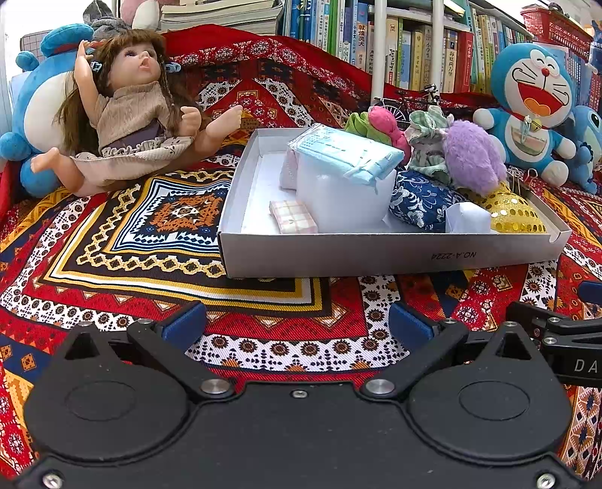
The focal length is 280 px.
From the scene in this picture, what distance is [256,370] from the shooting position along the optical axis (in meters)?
0.125

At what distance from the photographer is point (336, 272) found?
6.75 inches

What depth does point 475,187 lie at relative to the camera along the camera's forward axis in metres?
0.201

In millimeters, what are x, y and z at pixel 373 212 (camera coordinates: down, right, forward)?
(-19, 56, 208)

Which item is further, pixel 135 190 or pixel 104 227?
pixel 135 190

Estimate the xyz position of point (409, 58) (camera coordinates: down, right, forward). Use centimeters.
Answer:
(-33.3, 20.5, 41.4)

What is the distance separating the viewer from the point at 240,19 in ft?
1.051

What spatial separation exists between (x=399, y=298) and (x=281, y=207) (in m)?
0.112

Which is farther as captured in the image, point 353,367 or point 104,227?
point 104,227

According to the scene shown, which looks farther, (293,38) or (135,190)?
(293,38)

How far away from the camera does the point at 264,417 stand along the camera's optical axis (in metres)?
0.050

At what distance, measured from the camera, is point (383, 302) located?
16.1 centimetres

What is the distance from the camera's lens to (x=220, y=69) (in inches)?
14.36

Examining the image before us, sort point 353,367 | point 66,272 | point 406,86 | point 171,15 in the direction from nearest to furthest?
point 353,367 → point 66,272 → point 171,15 → point 406,86

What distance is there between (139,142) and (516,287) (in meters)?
0.378

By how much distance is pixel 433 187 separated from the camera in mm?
211

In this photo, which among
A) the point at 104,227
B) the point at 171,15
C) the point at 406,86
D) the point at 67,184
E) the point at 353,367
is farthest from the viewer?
the point at 406,86

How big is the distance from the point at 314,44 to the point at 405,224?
13.88 inches

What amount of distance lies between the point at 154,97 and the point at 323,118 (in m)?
0.274

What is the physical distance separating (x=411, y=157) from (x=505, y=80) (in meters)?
0.293

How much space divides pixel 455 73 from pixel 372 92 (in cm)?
19.4

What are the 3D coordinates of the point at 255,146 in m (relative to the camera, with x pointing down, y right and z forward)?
(-0.105, -0.051, 0.310)

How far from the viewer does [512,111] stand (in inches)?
13.27
